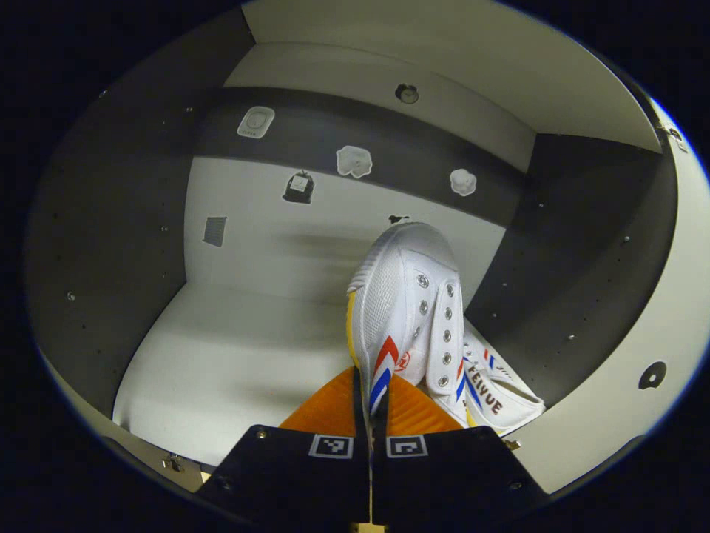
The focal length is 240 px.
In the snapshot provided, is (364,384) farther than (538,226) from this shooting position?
No

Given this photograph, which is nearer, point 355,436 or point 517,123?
point 355,436

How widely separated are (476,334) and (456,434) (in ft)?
1.23

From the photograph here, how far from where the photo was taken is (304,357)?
0.26m

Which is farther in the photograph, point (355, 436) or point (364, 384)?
point (364, 384)

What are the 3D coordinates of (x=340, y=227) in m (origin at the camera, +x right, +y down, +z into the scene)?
(-0.019, -0.058, 0.305)

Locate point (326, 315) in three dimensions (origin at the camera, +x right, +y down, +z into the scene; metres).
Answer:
(-0.042, 0.081, 0.336)

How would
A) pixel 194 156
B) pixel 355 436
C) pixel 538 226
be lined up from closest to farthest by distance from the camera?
pixel 355 436 < pixel 194 156 < pixel 538 226

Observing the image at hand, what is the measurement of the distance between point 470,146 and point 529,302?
28.6 centimetres

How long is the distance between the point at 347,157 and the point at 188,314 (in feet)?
0.98

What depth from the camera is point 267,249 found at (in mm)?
299

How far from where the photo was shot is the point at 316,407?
8.9 cm

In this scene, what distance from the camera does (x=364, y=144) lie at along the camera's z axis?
25.6cm

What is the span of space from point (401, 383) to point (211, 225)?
11.62 inches

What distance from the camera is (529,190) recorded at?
307mm

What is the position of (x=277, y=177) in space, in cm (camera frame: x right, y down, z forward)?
(-9.5, -12.1, 25.7)

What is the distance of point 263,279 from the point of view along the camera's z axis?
0.32m

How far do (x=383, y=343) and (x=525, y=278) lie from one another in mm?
315

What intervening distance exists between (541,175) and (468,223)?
0.17m

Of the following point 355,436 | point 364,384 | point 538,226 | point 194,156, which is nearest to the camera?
point 355,436

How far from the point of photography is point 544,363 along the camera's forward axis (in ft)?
0.78

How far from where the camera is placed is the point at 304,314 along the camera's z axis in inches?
12.69

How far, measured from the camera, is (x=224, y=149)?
0.22 meters
